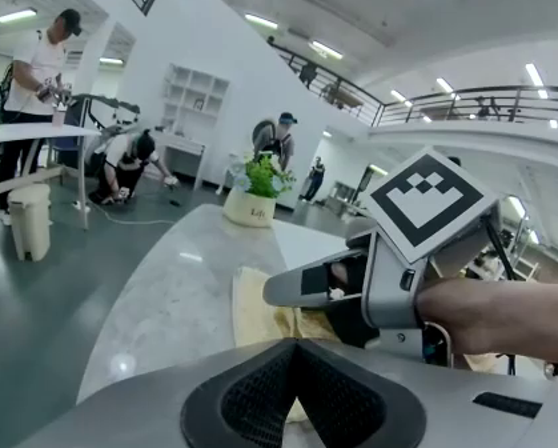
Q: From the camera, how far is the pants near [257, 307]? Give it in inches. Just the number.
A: 8.8
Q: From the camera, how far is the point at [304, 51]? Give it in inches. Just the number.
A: 257.1
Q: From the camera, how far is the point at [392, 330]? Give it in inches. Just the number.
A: 4.3
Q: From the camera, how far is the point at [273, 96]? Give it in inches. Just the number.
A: 132.4
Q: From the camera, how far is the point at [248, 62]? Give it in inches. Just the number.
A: 119.9
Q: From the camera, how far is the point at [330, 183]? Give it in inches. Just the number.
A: 265.4
